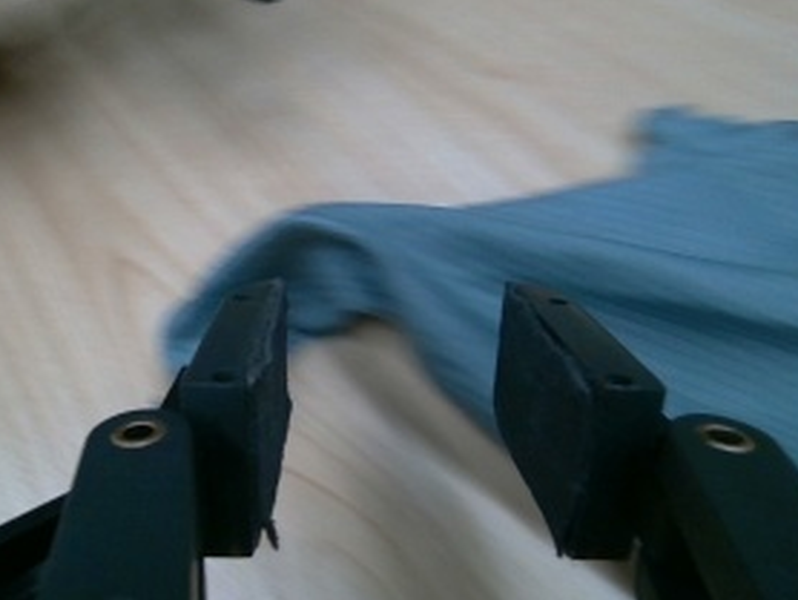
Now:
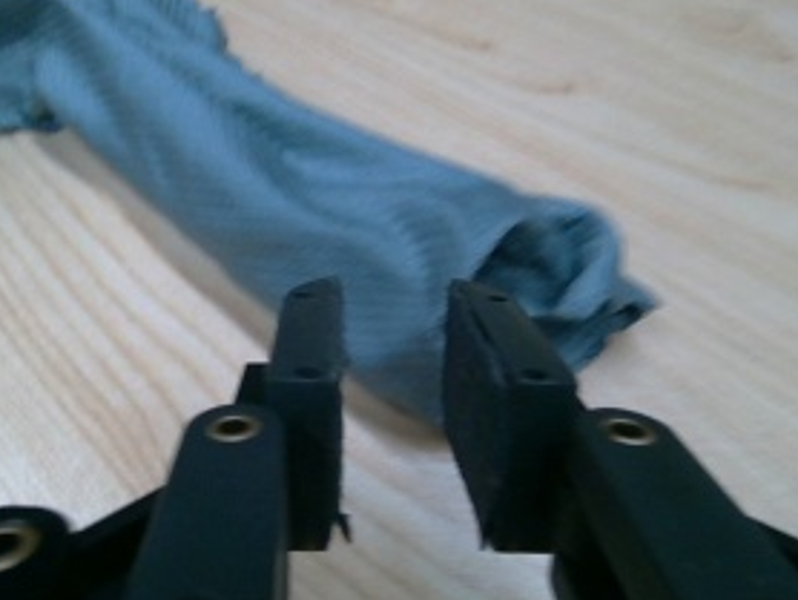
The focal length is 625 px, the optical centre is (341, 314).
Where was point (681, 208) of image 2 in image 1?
out of view
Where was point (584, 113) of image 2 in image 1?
out of view
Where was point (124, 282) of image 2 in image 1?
hidden
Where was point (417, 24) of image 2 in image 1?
out of view
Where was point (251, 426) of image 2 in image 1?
on the gripper
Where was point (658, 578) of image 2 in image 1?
on the gripper
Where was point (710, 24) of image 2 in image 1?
out of view
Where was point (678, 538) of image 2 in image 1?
on the gripper
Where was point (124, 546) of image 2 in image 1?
on the gripper
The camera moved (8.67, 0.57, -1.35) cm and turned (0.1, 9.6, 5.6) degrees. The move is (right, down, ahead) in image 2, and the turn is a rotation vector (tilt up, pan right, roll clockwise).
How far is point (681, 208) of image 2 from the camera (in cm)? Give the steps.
Match in image 1: out of view, so can't triangulate
Depth by eye ≈ 17.7 cm
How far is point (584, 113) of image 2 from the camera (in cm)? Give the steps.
Match in image 1: out of view, so can't triangulate
Depth by eye ≈ 19.8 cm
